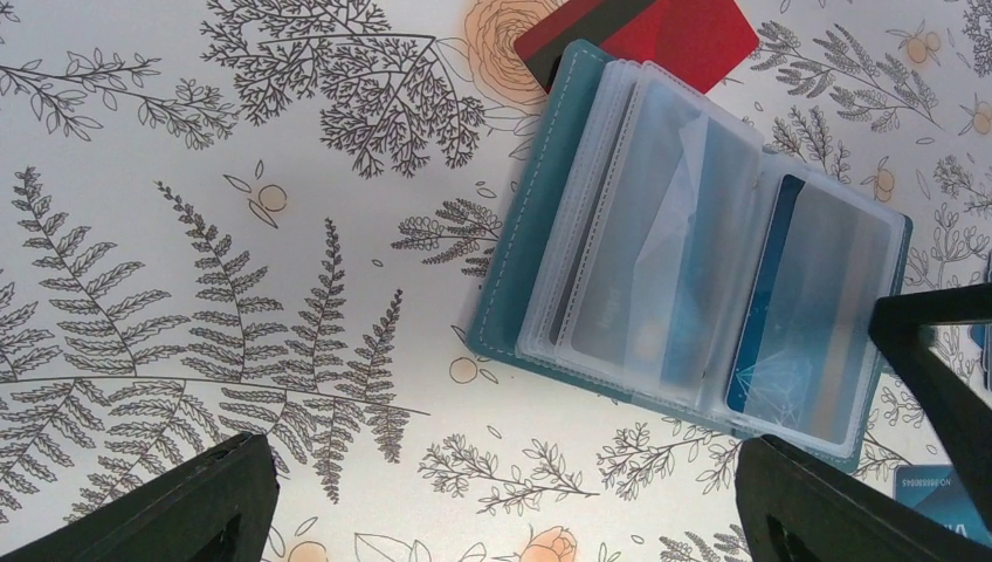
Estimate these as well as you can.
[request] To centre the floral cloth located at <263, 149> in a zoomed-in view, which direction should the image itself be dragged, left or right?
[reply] right
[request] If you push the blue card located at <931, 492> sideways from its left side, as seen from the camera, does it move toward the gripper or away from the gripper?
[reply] away from the gripper
